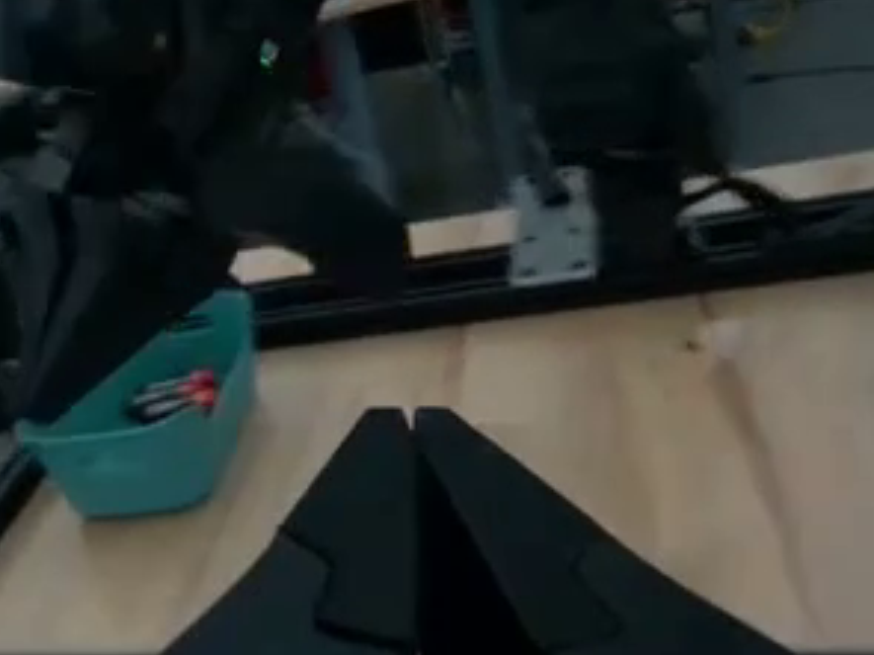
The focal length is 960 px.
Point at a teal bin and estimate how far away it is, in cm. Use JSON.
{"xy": [134, 469], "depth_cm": 49.3}
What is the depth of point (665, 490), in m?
0.430
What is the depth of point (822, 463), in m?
0.418
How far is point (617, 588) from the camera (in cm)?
6.4
